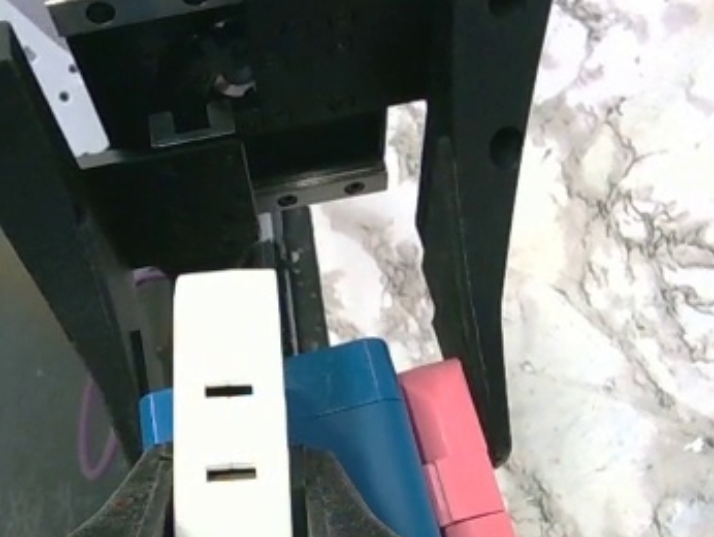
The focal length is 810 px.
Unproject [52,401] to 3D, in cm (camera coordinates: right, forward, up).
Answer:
(-24.2, 61.9, -10.5)

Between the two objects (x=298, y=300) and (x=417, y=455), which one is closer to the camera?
(x=417, y=455)

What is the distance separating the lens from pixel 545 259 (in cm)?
48.5

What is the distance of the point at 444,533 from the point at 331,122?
0.357 ft

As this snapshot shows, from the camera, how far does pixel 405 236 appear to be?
0.549m

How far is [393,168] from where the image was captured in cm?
59.8

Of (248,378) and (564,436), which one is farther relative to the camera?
(564,436)

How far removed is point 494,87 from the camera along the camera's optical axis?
0.176 metres

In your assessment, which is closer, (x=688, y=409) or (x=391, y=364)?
(x=391, y=364)

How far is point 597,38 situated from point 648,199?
0.152 metres

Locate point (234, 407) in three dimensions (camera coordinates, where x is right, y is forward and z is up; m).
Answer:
(-0.018, 0.114, -0.020)

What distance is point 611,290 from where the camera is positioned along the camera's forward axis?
45.1 cm

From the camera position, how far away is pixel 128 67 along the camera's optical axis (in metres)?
0.188

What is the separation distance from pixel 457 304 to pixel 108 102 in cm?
9.6

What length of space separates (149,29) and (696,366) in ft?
1.058

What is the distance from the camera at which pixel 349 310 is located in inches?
20.98

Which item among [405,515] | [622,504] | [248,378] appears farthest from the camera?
[622,504]

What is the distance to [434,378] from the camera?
0.189m

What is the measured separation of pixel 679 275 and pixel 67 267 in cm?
35.0

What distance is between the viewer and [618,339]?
43.2 centimetres

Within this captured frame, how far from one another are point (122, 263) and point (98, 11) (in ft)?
0.219

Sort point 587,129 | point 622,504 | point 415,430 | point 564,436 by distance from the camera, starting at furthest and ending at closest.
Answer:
1. point 587,129
2. point 564,436
3. point 622,504
4. point 415,430

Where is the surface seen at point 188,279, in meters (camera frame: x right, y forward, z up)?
(-0.027, 0.127, -0.002)
